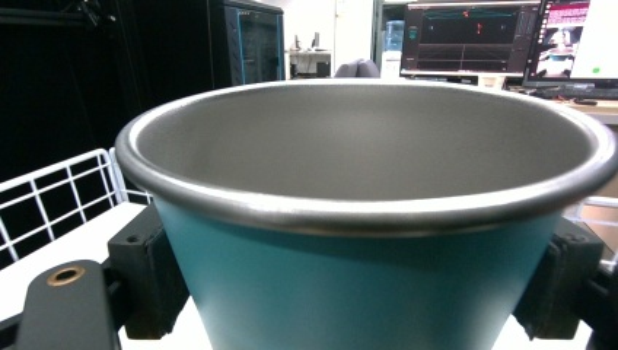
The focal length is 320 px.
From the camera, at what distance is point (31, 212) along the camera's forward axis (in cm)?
109.4

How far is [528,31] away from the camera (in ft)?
4.908

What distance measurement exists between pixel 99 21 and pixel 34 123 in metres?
0.410

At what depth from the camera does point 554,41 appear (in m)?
1.457

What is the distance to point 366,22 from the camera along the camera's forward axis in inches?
167.12

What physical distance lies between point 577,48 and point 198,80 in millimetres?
1681

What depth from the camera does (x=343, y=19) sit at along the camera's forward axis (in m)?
4.319

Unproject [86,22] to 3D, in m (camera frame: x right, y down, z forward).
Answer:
(-0.755, -0.518, 1.071)

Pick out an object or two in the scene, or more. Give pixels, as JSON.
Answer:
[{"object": "teal cup", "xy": [363, 292]}]

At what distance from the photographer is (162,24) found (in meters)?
1.183

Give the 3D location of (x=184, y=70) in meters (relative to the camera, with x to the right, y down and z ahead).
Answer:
(-0.485, -0.407, 1.236)

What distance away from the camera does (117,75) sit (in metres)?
1.228

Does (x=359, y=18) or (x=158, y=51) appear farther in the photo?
(x=359, y=18)

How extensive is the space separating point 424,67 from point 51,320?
1.847 metres

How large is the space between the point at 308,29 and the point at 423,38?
10.692 feet

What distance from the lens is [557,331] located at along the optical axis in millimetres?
75

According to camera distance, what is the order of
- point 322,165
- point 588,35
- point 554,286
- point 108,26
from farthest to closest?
point 588,35 > point 108,26 > point 322,165 > point 554,286

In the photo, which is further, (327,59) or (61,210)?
(327,59)
